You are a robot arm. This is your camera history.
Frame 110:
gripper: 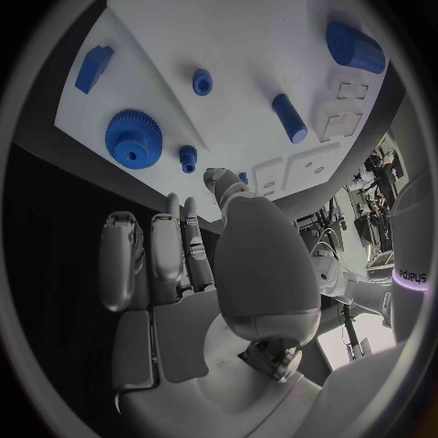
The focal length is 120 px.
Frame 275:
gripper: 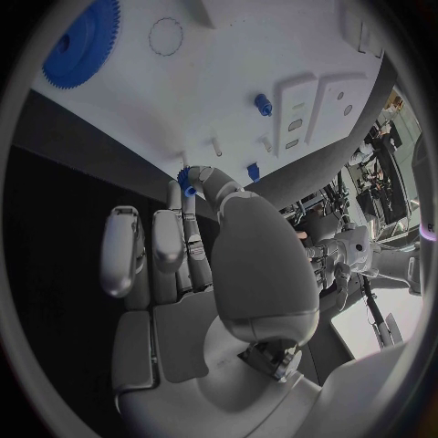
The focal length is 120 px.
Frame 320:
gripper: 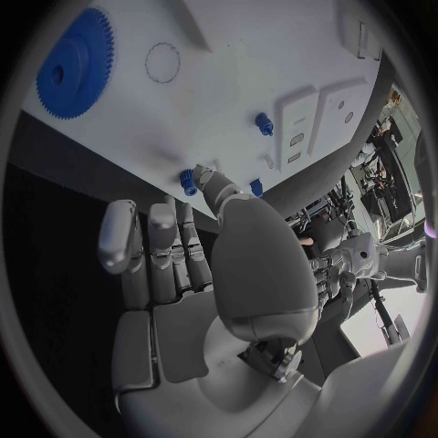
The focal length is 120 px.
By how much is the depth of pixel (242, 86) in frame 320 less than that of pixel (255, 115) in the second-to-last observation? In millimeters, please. 40
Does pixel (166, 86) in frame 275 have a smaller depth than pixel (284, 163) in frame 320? yes
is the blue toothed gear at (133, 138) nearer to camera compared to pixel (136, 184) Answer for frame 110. yes
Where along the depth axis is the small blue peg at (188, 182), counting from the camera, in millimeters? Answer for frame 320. 136
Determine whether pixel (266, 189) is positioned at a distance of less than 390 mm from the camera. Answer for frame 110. yes
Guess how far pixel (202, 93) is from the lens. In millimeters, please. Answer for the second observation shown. 85
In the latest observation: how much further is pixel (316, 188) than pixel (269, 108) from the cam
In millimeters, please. 278
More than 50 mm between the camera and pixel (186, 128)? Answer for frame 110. yes
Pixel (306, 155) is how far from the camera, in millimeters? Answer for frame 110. 162
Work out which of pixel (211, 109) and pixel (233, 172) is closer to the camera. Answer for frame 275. pixel (211, 109)
